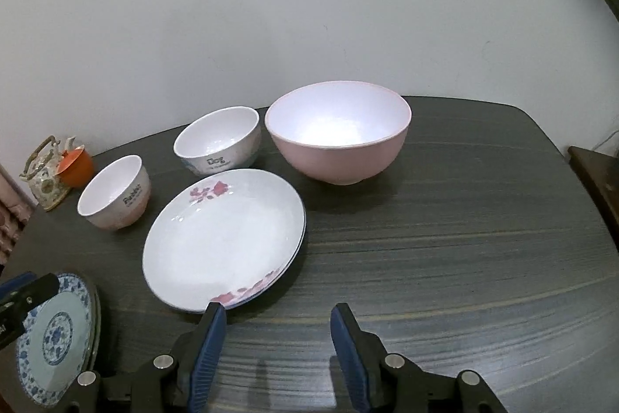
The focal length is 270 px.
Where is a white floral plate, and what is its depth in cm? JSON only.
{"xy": [230, 234], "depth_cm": 27.3}
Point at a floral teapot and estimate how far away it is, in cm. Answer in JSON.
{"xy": [50, 196], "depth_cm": 42.8}
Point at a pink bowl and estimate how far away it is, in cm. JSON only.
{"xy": [340, 133], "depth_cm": 30.2}
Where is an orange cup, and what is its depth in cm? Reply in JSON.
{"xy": [75, 170], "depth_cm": 40.9}
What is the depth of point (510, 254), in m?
0.194
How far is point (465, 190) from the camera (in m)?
0.249
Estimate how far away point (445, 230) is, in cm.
22.8
